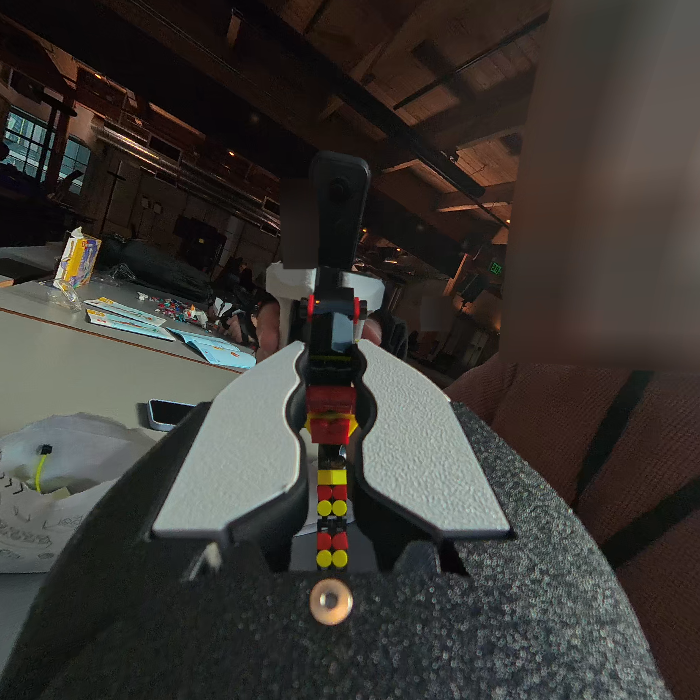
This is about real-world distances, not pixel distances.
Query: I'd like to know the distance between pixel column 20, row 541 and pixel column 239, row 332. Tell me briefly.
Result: Just about 94 centimeters.
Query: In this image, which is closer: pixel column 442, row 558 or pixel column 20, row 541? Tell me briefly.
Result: Pixel column 442, row 558.
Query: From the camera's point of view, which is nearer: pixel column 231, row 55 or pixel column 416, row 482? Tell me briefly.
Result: Closer: pixel column 416, row 482
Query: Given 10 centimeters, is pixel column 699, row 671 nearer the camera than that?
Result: No
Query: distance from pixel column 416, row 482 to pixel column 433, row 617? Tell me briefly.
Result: About 3 centimeters, straight-line.
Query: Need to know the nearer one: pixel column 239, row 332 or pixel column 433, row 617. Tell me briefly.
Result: Looks like pixel column 433, row 617.
